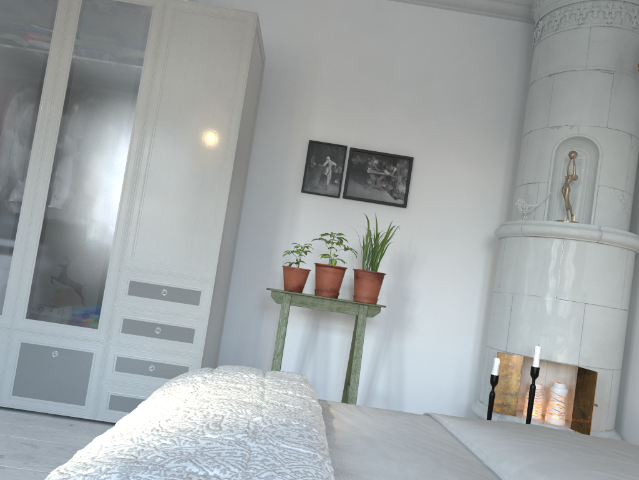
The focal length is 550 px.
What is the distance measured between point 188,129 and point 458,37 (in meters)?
1.95

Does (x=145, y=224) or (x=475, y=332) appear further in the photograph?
(x=475, y=332)

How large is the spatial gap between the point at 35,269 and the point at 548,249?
184 inches

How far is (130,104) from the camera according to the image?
18.7ft

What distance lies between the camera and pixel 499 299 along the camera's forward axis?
310 centimetres

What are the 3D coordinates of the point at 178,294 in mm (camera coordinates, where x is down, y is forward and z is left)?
(223, 2779, 710)

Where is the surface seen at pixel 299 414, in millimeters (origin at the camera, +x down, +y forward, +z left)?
(315, 1064, 38)

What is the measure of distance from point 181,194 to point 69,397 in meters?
1.15

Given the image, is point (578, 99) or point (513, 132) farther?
point (513, 132)

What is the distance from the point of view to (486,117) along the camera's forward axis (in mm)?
3631

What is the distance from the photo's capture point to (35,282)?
533cm

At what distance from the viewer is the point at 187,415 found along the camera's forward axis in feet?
3.08

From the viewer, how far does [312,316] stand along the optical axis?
3533mm

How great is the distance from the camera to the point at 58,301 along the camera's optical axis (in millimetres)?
4946

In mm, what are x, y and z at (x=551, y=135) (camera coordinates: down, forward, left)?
(-621, 3011, -1265)

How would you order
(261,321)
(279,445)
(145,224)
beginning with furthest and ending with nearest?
1. (261,321)
2. (145,224)
3. (279,445)

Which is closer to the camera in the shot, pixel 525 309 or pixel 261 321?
pixel 525 309

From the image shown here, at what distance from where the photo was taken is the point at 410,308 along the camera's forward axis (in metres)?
3.55

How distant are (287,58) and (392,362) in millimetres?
2080

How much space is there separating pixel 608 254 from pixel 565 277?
25cm

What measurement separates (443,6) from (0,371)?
3370mm

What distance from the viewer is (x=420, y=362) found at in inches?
139

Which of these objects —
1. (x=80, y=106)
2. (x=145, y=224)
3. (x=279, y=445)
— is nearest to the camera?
(x=279, y=445)
